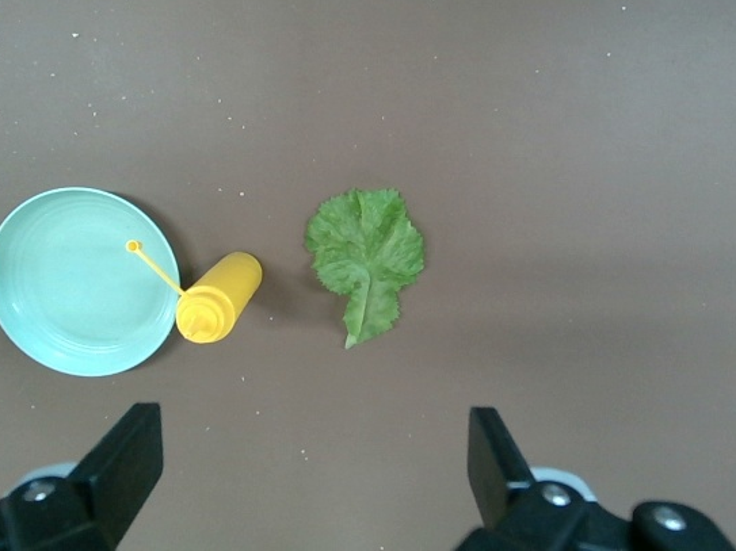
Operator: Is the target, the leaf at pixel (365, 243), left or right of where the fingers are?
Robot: With the gripper as reference, the leaf at pixel (365, 243) sits to the right.
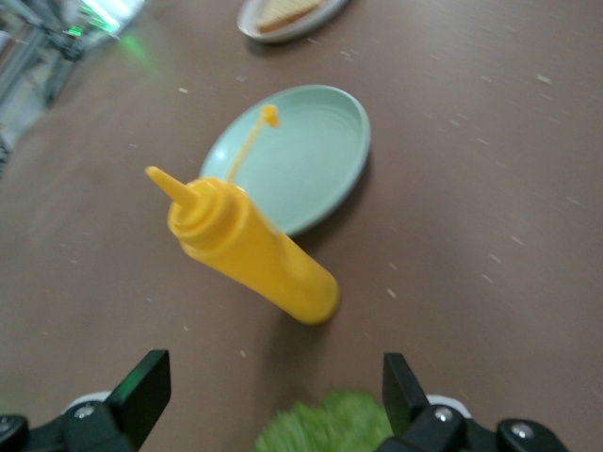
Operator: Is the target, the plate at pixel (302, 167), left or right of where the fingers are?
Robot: With the gripper as reference, the plate at pixel (302, 167) sits to the right.
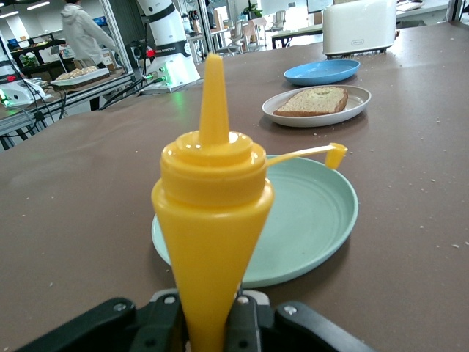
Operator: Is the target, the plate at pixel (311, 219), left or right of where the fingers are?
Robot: With the gripper as reference, the plate at pixel (311, 219) sits to the right.
